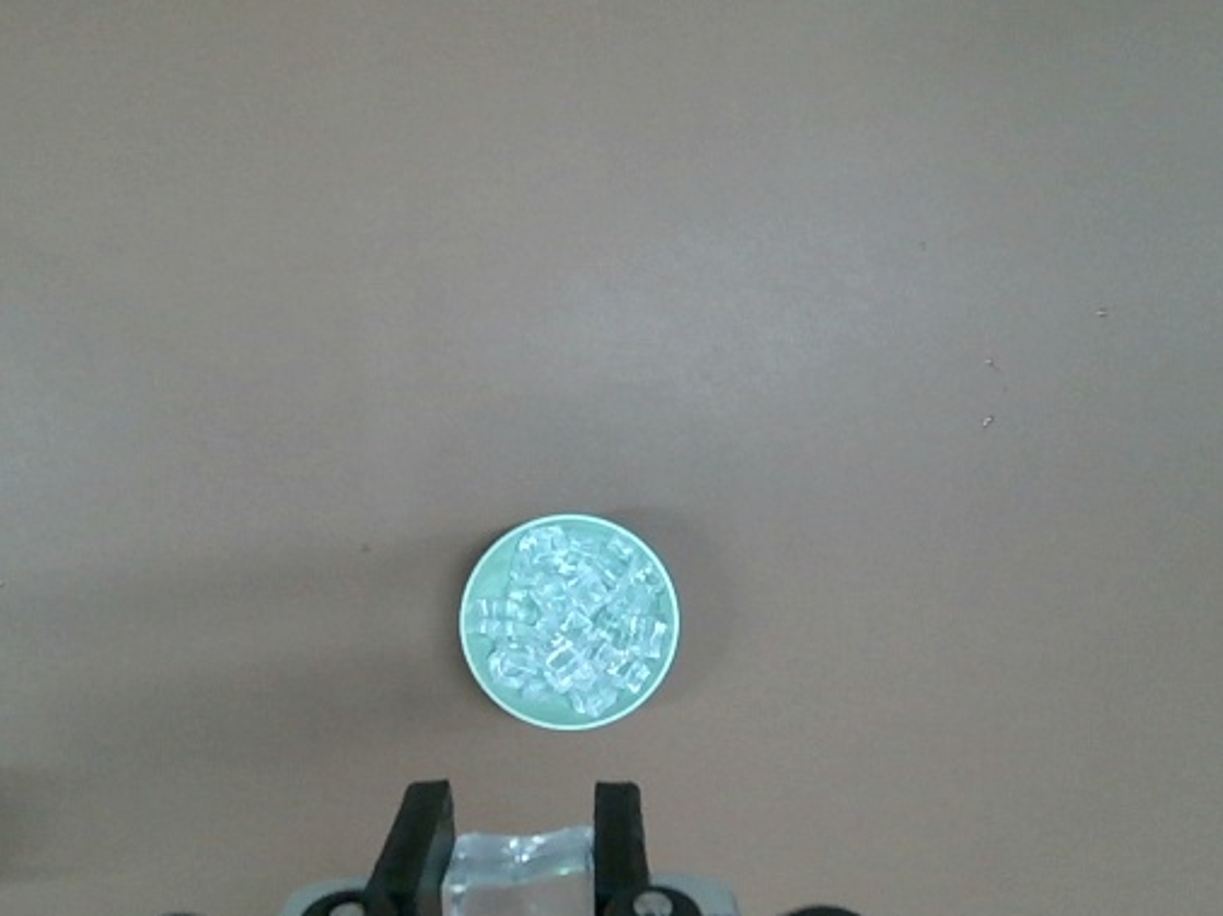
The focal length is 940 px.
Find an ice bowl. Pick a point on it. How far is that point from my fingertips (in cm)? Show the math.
Where the fingertips would meet: at (521, 832), depth: about 16.4 cm
Ice bowl: at (571, 619), depth: about 58.4 cm
Forward = object depth - fingertip depth = 58.4 - 16.4 = 42.0 cm
Right of the fingertips: about 0.4 cm
Down from the fingertips: about 2.0 cm
Distance = sqrt(forward^2 + right^2 + down^2) = sqrt(42.0^2 + 0.4^2 + 2.0^2) = 42.0 cm
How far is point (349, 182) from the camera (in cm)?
59.9
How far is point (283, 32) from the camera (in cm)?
59.0
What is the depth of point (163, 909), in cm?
63.7
